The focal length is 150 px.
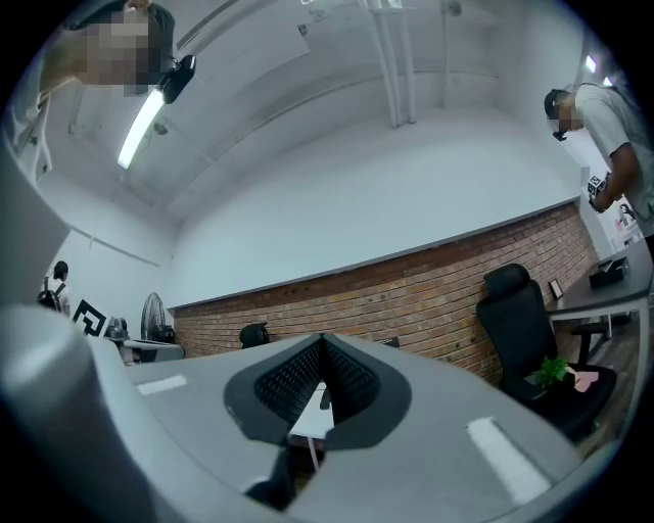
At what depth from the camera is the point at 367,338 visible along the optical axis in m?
0.891

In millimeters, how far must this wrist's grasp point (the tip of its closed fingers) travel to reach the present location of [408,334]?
955

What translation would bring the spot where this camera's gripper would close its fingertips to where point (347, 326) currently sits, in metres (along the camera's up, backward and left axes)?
(-0.388, -0.855, -0.150)

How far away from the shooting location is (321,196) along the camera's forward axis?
1.206 metres

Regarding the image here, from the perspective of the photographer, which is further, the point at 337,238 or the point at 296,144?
the point at 296,144

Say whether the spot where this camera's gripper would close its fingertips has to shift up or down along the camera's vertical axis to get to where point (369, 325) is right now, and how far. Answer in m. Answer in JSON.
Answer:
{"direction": "down", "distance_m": 0.367}

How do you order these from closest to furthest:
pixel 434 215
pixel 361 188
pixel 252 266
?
pixel 434 215
pixel 361 188
pixel 252 266

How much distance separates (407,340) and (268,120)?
2323 millimetres

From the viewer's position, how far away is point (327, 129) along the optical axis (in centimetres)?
145.2

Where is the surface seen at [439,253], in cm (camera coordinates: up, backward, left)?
(3.6, -89.2, -75.6)

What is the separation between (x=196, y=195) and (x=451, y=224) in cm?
307.7

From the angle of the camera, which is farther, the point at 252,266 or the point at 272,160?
the point at 272,160

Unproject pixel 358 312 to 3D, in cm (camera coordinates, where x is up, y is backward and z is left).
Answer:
(-34.7, -97.0, -20.9)

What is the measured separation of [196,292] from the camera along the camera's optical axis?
1447 mm

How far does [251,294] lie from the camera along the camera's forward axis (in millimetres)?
1330

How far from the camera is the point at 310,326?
3.438 feet

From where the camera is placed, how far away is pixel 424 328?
31.09 inches

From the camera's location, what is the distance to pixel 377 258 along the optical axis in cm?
92.1

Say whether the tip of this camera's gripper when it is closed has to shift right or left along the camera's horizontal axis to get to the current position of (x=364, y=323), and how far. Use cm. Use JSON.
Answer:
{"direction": "right", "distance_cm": 25.1}

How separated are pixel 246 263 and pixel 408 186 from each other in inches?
56.21

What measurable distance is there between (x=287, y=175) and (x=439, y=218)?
1429 mm

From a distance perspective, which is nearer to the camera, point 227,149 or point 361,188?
point 361,188

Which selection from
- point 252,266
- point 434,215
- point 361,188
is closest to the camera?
point 434,215

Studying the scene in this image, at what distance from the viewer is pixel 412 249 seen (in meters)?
0.869

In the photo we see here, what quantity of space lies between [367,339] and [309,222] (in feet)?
3.028

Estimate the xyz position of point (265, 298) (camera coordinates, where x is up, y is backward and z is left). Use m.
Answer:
(-0.343, -1.264, 0.529)

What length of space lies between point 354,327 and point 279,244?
2.701ft
